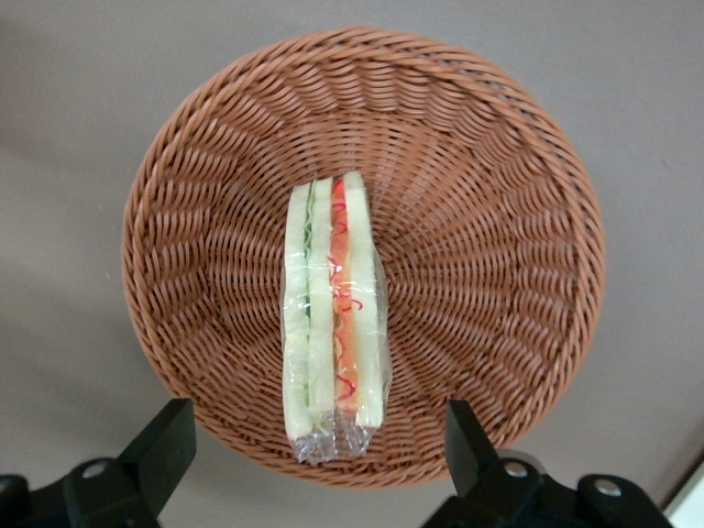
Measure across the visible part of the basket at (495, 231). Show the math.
Physical span ≈ 29.0 cm
Edges: (146, 355), (578, 158)
Span in pixels = √((578 − 146)² + (355 − 158)²) = 475 px
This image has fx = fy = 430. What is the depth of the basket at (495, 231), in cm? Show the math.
Distance = focal length × physical span / span in pixels = 430 × 29.0 / 475 = 26.3 cm
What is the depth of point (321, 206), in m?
0.254
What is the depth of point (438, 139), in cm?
27.1
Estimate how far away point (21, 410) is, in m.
0.369
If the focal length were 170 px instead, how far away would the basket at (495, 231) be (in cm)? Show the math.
Distance = focal length × physical span / span in pixels = 170 × 29.0 / 475 = 10.4 cm
